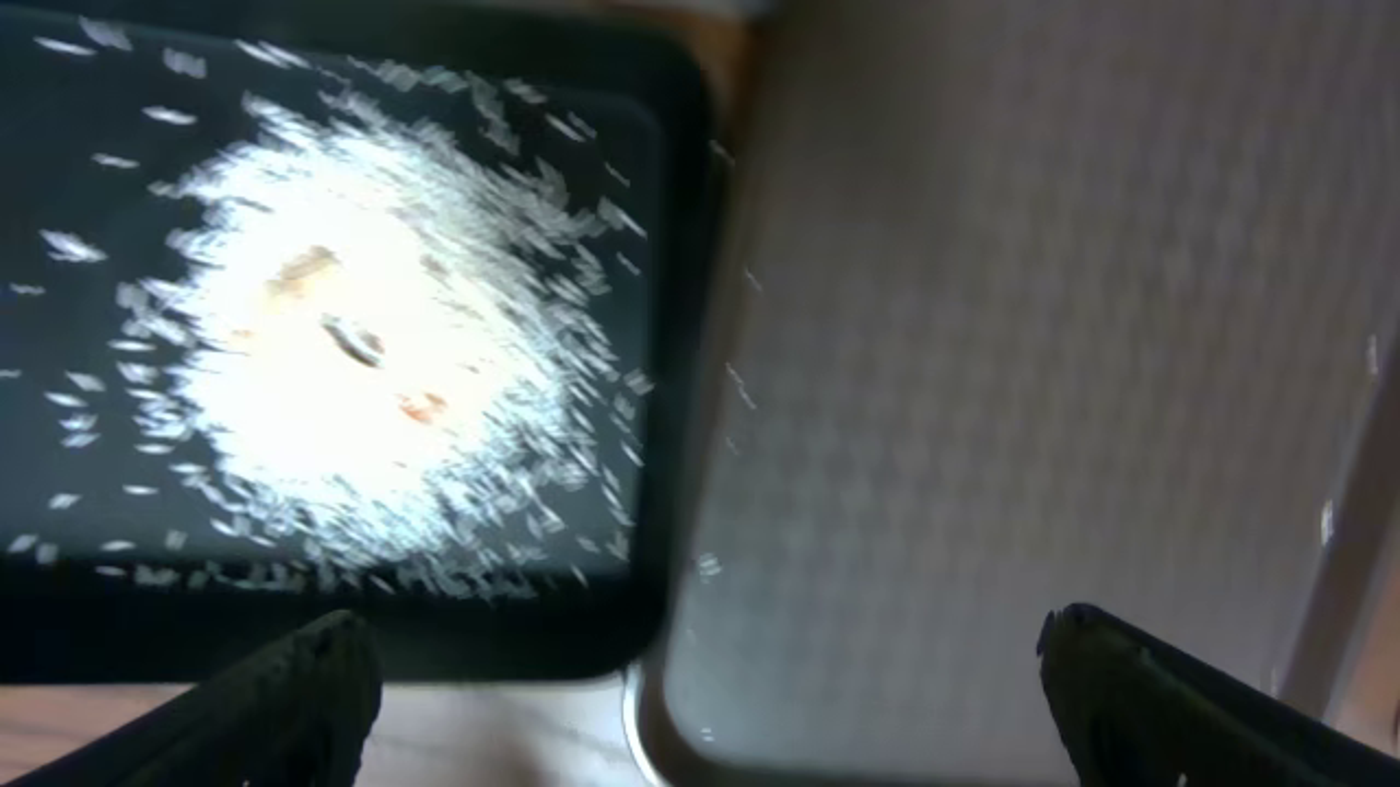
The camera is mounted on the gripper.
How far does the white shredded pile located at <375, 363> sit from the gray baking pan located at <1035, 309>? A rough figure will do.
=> 228 mm.
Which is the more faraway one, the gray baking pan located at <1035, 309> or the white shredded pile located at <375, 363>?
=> The gray baking pan.
